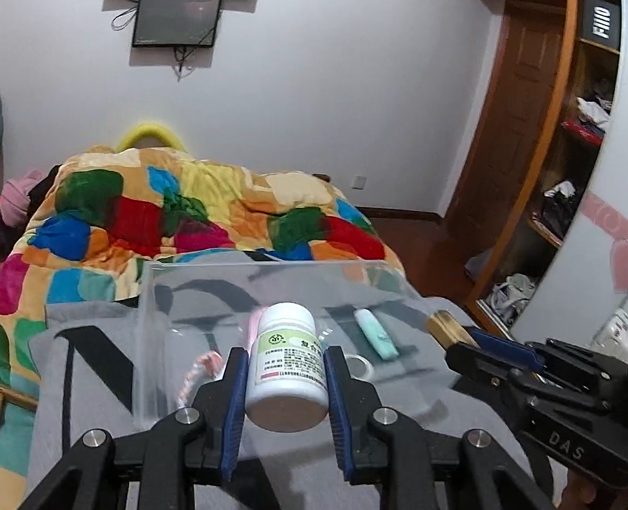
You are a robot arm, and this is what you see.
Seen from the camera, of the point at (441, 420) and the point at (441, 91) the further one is the point at (441, 91).
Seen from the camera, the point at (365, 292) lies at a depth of 36.1 centimetres.
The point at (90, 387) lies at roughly 19.6 centimetres from the camera.
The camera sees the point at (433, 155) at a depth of 217.7 centimetres.
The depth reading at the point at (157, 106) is 130.9 centimetres.
